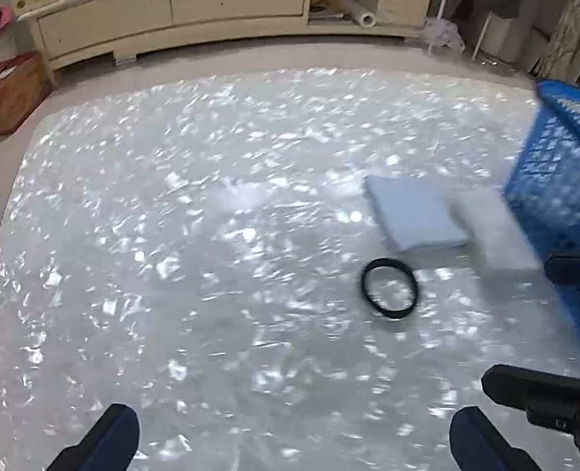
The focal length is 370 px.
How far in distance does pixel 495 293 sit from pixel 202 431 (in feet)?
0.80

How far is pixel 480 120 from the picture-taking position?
0.43 meters

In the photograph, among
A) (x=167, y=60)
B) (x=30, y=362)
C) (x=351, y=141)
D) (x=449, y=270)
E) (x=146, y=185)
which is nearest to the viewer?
(x=30, y=362)

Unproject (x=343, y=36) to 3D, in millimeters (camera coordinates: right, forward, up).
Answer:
(247, 1571, 969)

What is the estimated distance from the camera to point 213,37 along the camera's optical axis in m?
1.38

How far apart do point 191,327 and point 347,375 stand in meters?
0.11

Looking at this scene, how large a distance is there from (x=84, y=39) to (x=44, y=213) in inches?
52.36

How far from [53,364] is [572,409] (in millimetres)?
290

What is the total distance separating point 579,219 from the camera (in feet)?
0.74

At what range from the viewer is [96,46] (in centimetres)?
122.0

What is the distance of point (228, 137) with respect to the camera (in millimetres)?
355

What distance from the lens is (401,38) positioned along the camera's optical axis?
1.65 m

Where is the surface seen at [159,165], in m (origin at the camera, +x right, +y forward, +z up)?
(-0.121, 0.327, 0.068)

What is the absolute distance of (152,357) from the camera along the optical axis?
0.22 metres

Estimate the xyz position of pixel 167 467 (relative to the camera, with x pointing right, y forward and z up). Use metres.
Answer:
(-0.074, 0.177, -0.134)

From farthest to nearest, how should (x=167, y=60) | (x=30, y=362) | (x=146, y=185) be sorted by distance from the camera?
(x=167, y=60) → (x=146, y=185) → (x=30, y=362)

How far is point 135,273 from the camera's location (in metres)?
0.26

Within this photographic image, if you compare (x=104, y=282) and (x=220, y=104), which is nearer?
(x=104, y=282)

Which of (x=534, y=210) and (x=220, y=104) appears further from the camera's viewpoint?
(x=220, y=104)

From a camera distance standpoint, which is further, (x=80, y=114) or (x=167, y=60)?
(x=167, y=60)

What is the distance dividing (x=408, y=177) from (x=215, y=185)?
0.583 feet

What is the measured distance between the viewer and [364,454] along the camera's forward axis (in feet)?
0.62

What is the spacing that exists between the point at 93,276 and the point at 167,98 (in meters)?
0.24
